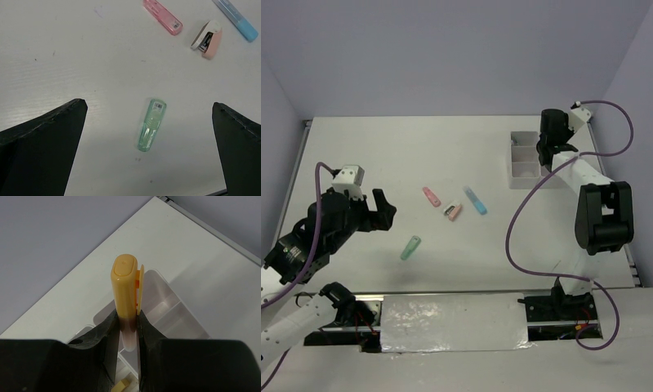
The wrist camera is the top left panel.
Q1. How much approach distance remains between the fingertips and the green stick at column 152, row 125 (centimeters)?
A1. 9.9 cm.

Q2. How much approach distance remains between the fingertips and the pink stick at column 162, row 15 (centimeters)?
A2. 26.9 cm.

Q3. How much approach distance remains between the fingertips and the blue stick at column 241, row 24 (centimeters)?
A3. 28.6 cm.

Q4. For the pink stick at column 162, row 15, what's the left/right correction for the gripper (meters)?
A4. 0.014 m right.

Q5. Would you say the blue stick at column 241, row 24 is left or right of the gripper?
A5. Right.

